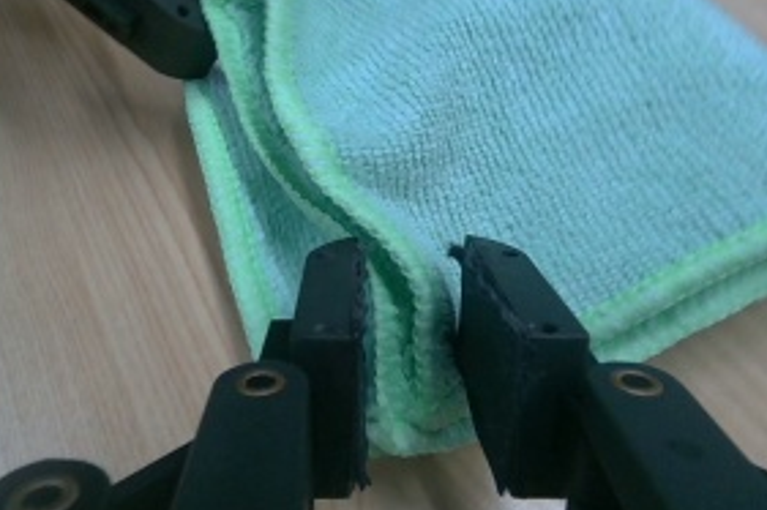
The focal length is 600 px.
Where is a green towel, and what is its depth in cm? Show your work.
Location: (492, 85)
Edges: (225, 255), (729, 19)
Apparent span = sqrt((729 - 225)^2 + (255 - 19)^2) = 557 px
True span ≈ 11.9 cm
Distance from the camera = focal length * true span / apparent span = 600 * 11.9 / 557 = 12.8 cm
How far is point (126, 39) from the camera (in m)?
0.14
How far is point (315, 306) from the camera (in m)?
0.08
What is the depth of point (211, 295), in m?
0.14
